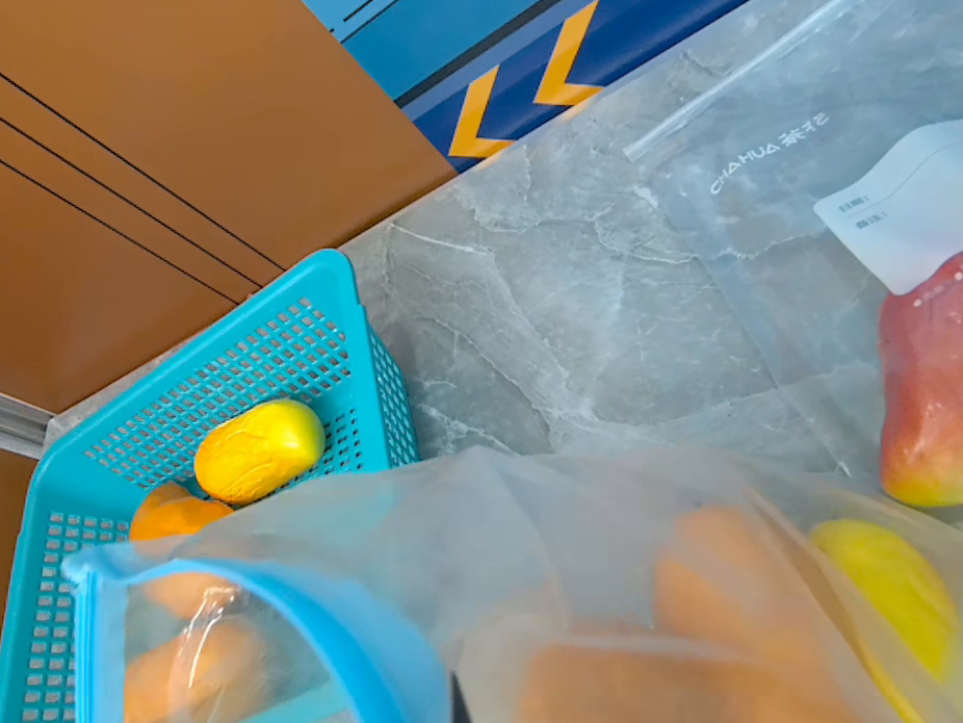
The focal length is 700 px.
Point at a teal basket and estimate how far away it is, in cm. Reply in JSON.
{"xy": [292, 344], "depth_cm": 51.9}
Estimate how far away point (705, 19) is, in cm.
52.1
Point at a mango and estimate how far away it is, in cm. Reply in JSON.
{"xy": [958, 324], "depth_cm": 29.7}
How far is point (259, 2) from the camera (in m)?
0.477
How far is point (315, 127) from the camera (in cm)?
56.3
